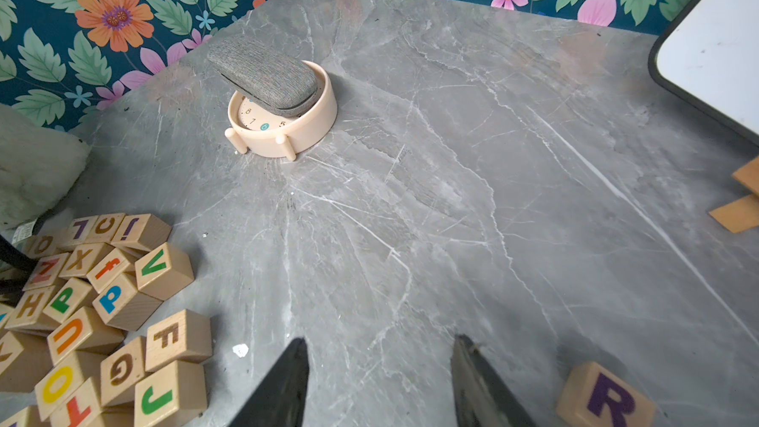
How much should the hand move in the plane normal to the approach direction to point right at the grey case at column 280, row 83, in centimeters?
left: 9.7, up: 4.7
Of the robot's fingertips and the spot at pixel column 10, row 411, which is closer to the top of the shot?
the robot's fingertips
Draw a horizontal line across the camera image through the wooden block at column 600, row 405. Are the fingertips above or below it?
above
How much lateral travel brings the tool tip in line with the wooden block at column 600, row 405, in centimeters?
right: 11.8
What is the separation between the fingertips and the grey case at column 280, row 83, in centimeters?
27.0
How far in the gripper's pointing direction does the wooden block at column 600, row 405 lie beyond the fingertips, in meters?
0.024
